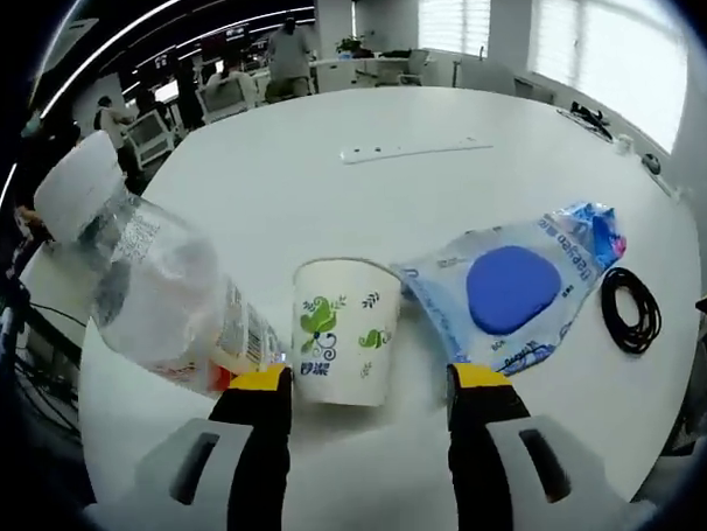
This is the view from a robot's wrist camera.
pixel [571, 251] observed depth (centimetres):
18.2
farthest of pixel [452, 327] and pixel [369, 343]:
pixel [452, 327]
pixel [415, 381] vs pixel [356, 120] closest:
pixel [415, 381]
pixel [235, 238] distance from viewpoint (centimetres):
26.0
viewer distance to pixel [511, 162] (centimetres):
33.5
